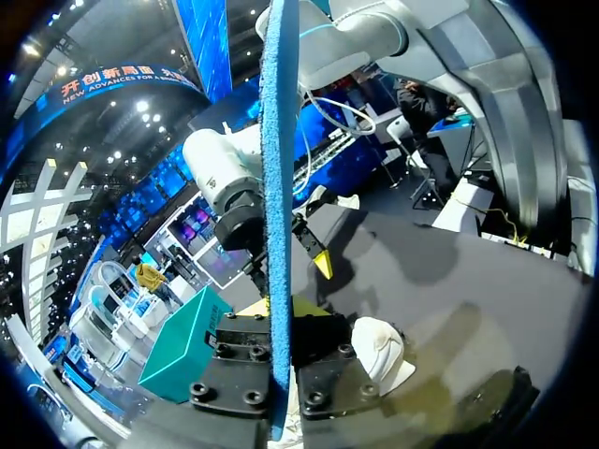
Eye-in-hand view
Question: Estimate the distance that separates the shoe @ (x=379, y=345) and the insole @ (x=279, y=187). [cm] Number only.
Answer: 21.0

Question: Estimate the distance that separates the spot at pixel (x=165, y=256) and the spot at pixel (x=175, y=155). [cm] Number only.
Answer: 317.3

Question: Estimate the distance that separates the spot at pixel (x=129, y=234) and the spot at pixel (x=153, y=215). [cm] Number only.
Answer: 119.3

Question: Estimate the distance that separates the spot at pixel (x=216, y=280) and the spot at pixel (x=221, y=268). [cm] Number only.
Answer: 31.3

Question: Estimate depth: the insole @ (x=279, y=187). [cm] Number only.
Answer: 5.1

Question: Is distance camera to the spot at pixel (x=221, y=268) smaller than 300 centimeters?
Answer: No

